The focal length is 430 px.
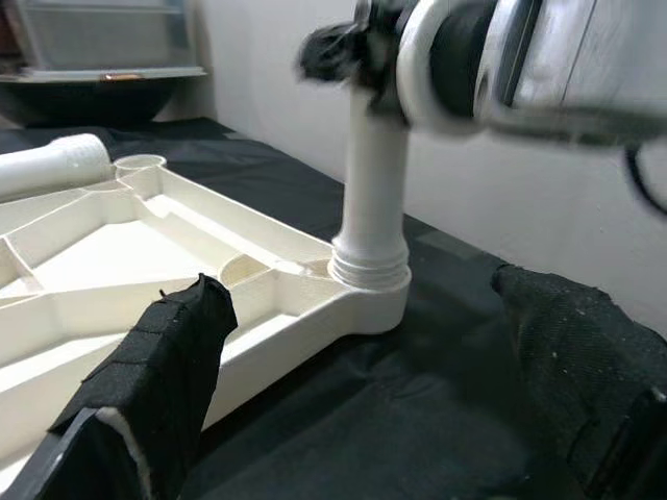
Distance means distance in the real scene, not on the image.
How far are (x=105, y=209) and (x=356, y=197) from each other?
26.7 centimetres

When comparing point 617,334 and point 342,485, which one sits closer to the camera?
point 617,334

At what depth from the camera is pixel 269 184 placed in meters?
0.529

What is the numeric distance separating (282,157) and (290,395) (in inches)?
18.47

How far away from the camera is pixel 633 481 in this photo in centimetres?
6.4

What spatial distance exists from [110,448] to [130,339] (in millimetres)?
19

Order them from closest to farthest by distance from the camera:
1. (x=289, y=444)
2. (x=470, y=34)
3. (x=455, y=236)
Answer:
(x=470, y=34), (x=289, y=444), (x=455, y=236)

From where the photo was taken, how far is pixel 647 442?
6.1 centimetres

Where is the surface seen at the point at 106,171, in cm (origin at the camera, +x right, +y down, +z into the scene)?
(-23.0, -7.9, 42.2)

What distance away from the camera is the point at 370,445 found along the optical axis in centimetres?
20.6

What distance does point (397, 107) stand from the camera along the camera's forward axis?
20.7 centimetres

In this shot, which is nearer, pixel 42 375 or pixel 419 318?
pixel 42 375

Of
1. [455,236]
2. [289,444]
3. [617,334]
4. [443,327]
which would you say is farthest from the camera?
[455,236]

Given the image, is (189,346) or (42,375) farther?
(42,375)

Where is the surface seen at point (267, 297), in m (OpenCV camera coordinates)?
(-0.049, 0.033, 0.296)

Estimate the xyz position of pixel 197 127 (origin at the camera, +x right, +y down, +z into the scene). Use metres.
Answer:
(-0.257, -0.223, 0.774)

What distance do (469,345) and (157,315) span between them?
0.231m

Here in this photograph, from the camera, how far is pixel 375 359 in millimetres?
259

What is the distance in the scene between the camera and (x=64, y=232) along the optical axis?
360 millimetres

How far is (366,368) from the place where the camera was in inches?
9.93

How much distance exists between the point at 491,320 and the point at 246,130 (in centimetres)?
58.5

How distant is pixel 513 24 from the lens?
134 millimetres

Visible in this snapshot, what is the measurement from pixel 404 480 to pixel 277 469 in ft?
0.188
